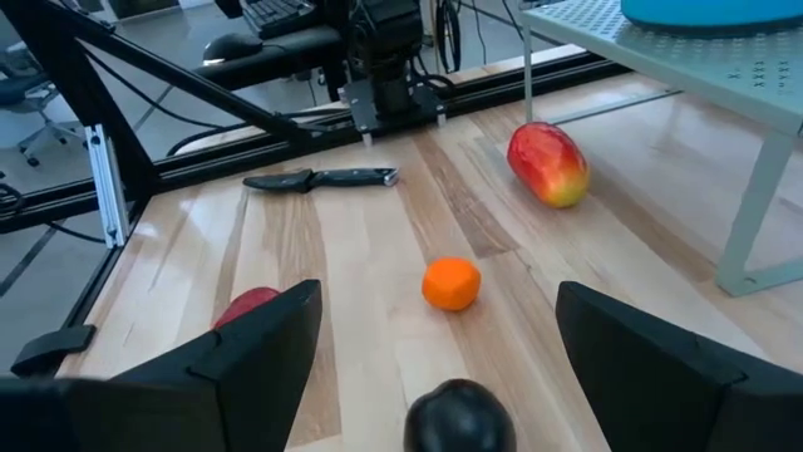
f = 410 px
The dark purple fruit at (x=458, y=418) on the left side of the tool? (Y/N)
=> N
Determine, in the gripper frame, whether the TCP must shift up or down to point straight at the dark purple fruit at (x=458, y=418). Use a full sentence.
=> In the end effector's frame, the vertical direction toward the dark purple fruit at (x=458, y=418) is down.
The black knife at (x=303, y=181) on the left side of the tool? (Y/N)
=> Y
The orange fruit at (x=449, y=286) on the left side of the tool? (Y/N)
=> N
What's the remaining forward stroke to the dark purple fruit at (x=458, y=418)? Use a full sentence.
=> The axial distance from the jaws to the dark purple fruit at (x=458, y=418) is 6cm.
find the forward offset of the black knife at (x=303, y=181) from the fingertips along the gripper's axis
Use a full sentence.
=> The approach depth from the fingertips to the black knife at (x=303, y=181) is about 37cm.
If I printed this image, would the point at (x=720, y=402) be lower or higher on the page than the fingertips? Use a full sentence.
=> The point at (x=720, y=402) is lower in the image.
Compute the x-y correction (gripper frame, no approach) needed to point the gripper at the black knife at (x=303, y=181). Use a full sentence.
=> The sideways and vertical offset from the gripper's axis to the black knife at (x=303, y=181) is 13cm left and 6cm down.
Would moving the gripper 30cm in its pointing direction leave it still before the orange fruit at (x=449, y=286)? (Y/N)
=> N
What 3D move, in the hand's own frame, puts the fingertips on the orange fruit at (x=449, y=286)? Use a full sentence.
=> The fingertips will meet the orange fruit at (x=449, y=286) after a gripper-frame move of 2cm right, 9cm down and 16cm forward.
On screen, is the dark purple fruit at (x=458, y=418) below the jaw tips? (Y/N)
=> Y.
